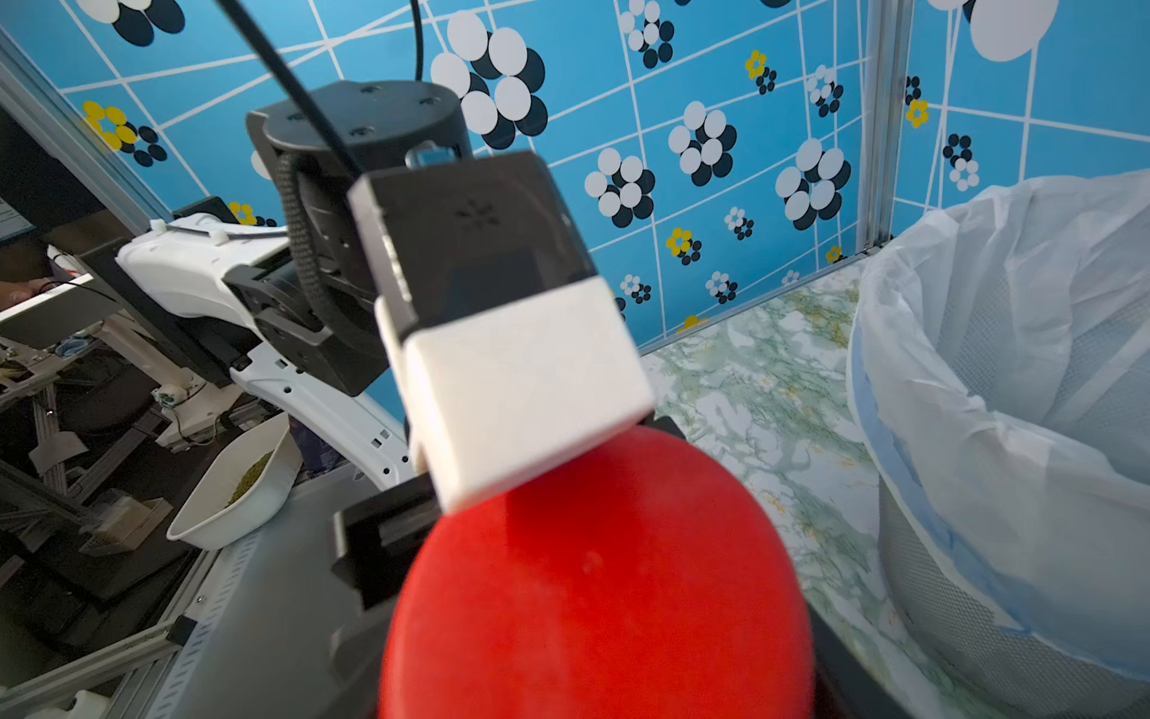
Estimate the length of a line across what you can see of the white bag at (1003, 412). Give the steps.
True size: about 24.3 cm
Edge pixels: (1003, 188), (1003, 611)
Size in pixels = 611 - 188 = 423 px
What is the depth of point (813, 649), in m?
0.066
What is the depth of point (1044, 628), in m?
0.176
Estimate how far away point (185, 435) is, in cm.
90.1
